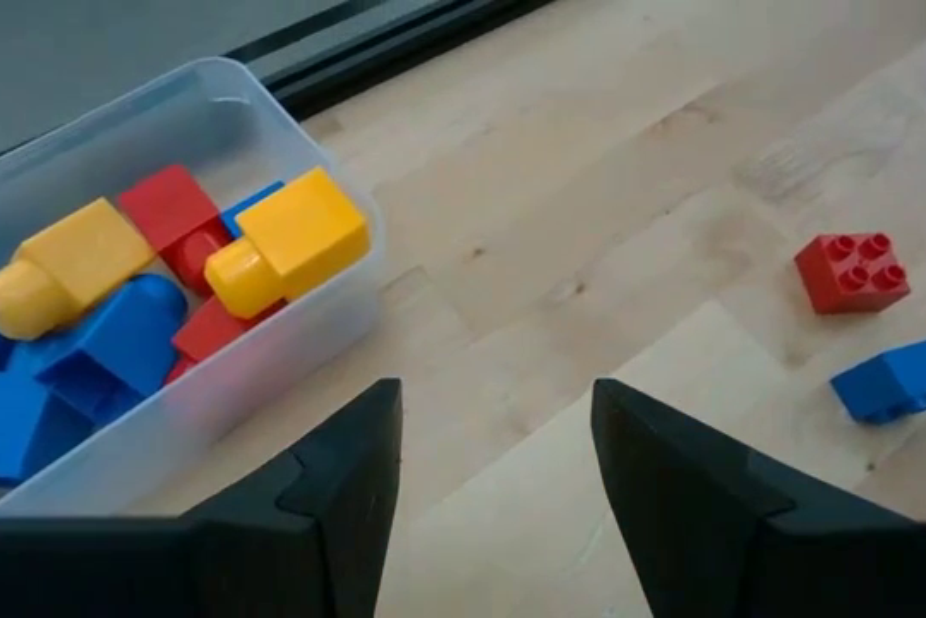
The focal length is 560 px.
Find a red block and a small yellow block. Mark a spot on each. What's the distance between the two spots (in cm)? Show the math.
Red block: at (851, 268), depth ~ 24.1 cm
Small yellow block: at (302, 242), depth ~ 19.6 cm
Offset in the image plane ~ 22.8 cm
Depth offset = 24.1 - 19.6 = 4.5 cm
Straight-line distance = sqrt(offset in the image plane**2 + depth offset**2) = sqrt(22.8**2 + 4.5**2) = 23.2 cm
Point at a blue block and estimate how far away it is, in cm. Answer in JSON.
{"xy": [16, 428], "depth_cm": 19.6}
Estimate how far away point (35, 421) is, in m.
0.197
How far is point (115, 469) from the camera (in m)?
0.186
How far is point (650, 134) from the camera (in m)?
0.304
